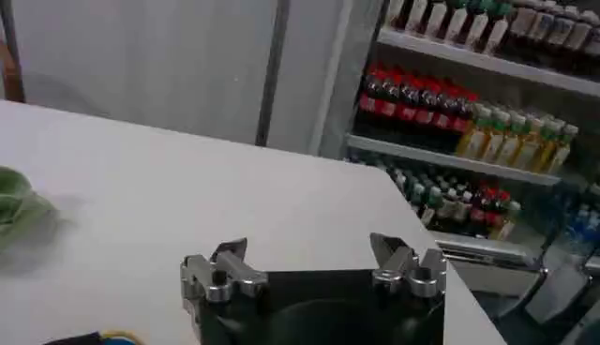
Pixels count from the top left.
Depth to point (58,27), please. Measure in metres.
1.469 m or so.

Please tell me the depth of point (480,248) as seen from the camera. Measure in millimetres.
Point (480,248) sits about 1271 mm away.

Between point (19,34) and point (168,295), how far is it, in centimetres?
Close to 188.0 cm.

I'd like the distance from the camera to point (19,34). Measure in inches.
Roughly 57.9 in from the viewpoint.

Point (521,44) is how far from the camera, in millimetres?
About 1070 mm.

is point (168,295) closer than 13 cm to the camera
No

